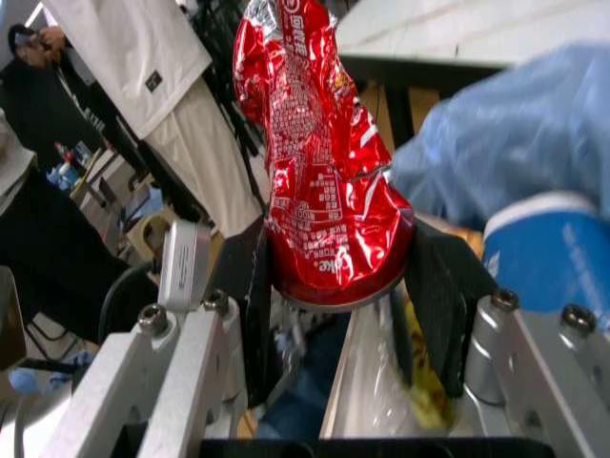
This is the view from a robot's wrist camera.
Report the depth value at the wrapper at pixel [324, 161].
119 millimeters

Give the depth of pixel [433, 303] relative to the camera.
109 millimeters

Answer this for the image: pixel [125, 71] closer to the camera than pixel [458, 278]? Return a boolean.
false

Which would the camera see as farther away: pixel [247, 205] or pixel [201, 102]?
pixel [247, 205]

